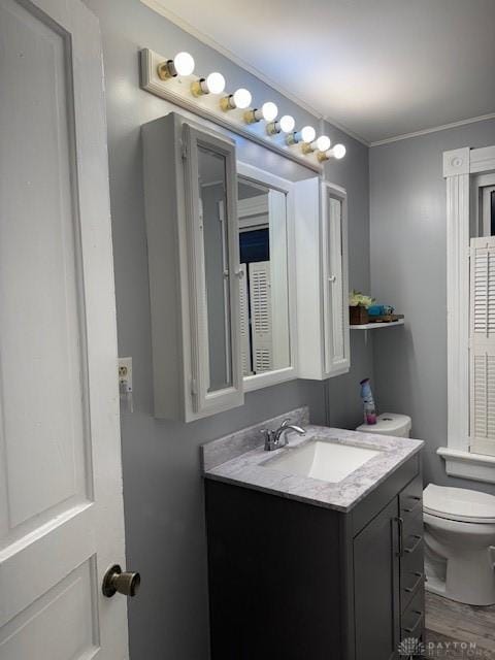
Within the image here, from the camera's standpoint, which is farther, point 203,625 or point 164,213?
point 203,625

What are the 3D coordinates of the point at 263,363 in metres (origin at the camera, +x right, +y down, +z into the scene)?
(0.06, 0.13, 1.91)

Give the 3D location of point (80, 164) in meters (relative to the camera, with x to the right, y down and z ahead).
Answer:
(-0.28, -0.28, 0.80)

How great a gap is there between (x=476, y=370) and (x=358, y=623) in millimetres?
1538

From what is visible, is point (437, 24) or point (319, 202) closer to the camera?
point (437, 24)

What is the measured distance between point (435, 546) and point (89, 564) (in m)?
1.98

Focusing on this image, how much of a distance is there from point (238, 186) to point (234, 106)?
271 millimetres

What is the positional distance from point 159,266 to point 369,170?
1.87 metres

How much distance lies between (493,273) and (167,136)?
1.85 metres

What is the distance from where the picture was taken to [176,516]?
1534 millimetres

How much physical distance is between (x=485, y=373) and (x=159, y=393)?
1.83 m

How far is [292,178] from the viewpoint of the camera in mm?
2086

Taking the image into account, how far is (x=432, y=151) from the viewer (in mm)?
2596

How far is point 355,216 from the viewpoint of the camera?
105 inches

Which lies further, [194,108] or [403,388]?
[403,388]

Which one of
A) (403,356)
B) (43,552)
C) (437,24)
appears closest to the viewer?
(43,552)

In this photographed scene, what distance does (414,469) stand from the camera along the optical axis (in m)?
1.85

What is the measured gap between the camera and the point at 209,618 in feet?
5.44

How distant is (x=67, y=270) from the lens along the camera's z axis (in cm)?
77

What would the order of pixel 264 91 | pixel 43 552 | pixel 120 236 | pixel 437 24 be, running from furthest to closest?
pixel 264 91 > pixel 437 24 > pixel 120 236 > pixel 43 552

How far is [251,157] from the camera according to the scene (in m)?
1.84

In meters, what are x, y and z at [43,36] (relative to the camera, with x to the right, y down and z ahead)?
(-0.31, -0.45, 0.73)

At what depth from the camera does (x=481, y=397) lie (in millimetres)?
2502
